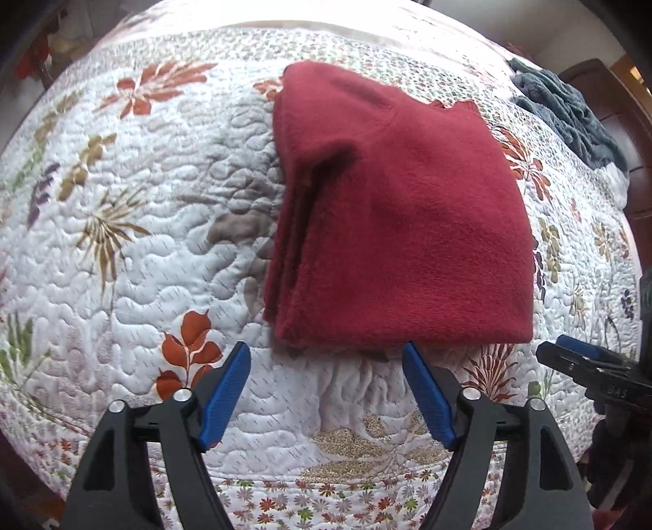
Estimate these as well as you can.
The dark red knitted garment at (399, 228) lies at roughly 0.155 m from the camera.
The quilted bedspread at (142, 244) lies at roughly 0.150 m from the camera.
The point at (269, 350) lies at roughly 0.167 m from the camera.
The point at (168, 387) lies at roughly 0.136 m from the camera.
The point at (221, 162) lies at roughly 0.185 m from the camera.
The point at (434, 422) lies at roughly 0.072 m from the camera.
